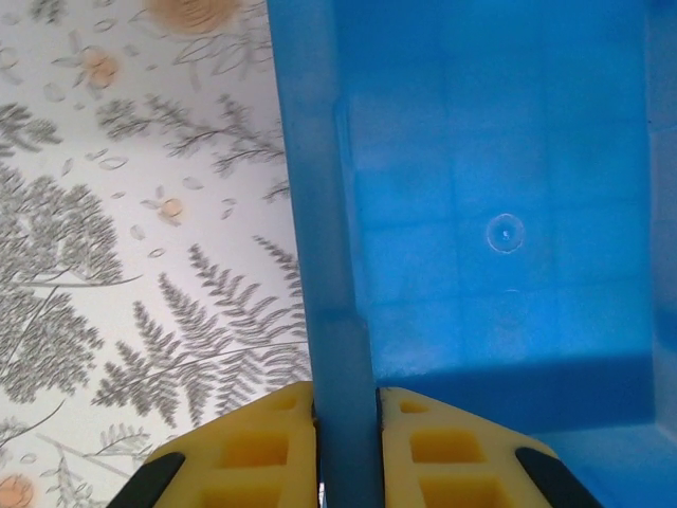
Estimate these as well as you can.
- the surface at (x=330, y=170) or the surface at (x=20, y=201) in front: the surface at (x=330, y=170)
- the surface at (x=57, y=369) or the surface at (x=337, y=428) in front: the surface at (x=337, y=428)
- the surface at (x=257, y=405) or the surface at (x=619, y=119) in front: the surface at (x=257, y=405)
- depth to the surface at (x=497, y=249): 17.7 cm
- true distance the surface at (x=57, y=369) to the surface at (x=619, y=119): 27.4 cm
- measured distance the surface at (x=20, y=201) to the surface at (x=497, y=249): 21.2 cm
